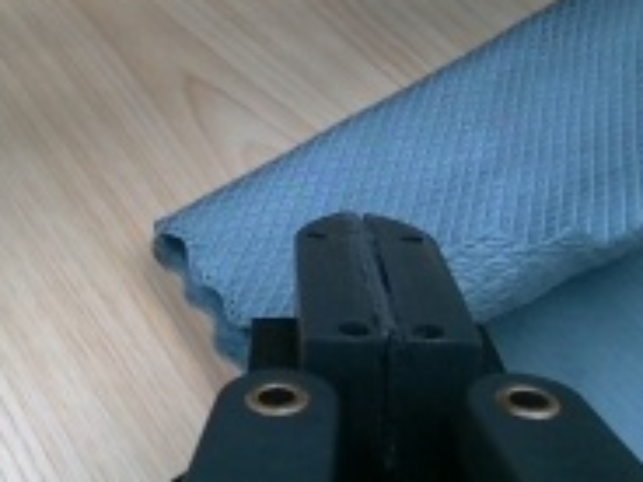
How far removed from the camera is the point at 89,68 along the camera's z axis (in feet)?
0.684

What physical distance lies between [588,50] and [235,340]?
10.1 cm

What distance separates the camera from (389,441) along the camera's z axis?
0.255 feet

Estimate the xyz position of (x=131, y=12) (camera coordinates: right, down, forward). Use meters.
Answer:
(-0.057, -0.068, 0.226)

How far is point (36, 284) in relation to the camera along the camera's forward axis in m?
0.162

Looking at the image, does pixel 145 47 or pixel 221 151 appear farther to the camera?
pixel 145 47

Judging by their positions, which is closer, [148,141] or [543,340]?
[543,340]

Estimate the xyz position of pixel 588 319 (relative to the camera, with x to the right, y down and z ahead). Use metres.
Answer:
(0.056, 0.017, 0.161)

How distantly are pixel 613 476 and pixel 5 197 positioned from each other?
0.509 feet

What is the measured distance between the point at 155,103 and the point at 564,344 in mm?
118

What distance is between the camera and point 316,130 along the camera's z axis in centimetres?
19.4

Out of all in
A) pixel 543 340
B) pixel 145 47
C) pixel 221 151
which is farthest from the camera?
pixel 145 47

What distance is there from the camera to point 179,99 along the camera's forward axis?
20.1 centimetres

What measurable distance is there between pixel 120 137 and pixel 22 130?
0.026m

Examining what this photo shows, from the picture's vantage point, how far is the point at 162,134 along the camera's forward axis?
0.631 ft

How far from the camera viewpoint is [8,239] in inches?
6.66

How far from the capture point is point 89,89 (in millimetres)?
203

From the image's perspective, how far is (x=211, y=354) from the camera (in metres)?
0.150

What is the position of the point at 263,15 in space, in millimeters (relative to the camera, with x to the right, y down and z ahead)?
(-17, -67, 226)

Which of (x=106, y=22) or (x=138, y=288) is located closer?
(x=138, y=288)

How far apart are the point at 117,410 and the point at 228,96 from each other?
9.3cm

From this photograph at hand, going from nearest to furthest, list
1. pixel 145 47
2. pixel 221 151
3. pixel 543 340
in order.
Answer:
pixel 543 340 → pixel 221 151 → pixel 145 47
